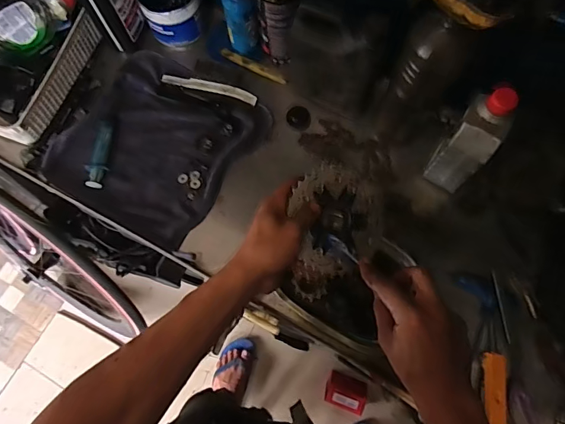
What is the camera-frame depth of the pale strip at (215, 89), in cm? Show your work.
Edge pixels: (162, 75), (257, 100)
Actual span parallel to the image plane ≈ 16.5 cm
Span in the image = √((257 − 162)² + (100 − 75)²) = 98 px
Focal length ≈ 420 px
Depth = focal length × actual span / span in the image = 420 × 16.5 / 98 = 70.7 cm
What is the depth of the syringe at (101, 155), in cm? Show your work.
Edge pixels: (110, 122), (90, 187)
Actual span parallel to the image plane ≈ 10.7 cm
Span in the image = √((110 − 90)² + (187 − 122)²) = 68 px
Depth = focal length × actual span / span in the image = 420 × 10.7 / 68 = 66.1 cm
